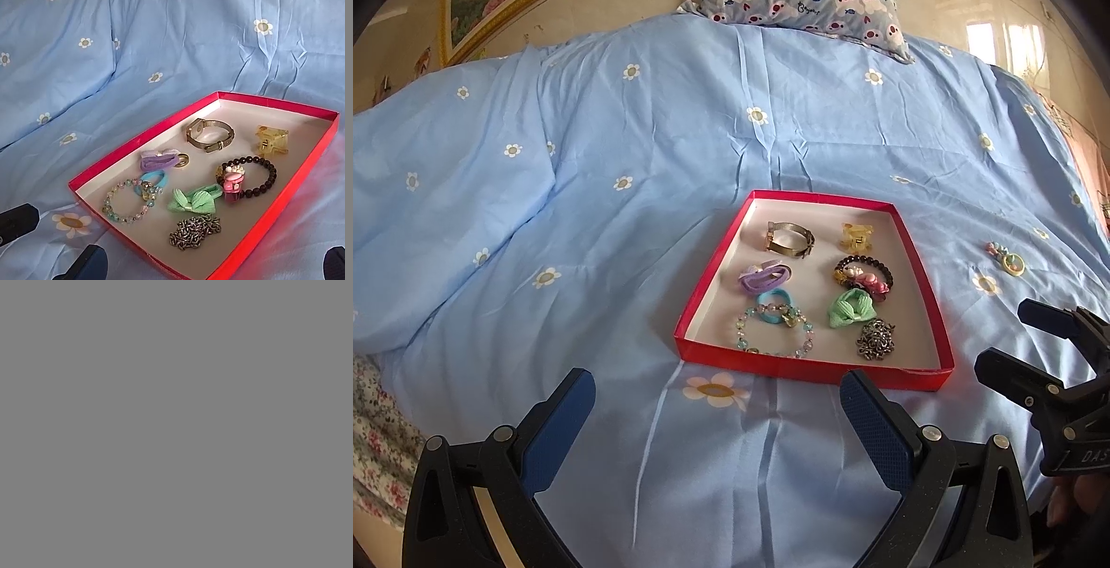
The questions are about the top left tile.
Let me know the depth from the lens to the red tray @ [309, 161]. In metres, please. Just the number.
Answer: 0.23
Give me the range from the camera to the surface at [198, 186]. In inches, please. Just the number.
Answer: 11
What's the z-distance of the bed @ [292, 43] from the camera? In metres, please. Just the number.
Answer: 0.52
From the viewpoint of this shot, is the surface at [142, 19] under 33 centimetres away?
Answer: nope
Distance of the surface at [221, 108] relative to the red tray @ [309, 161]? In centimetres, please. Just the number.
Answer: 22
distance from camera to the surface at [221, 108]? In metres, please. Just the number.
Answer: 0.43
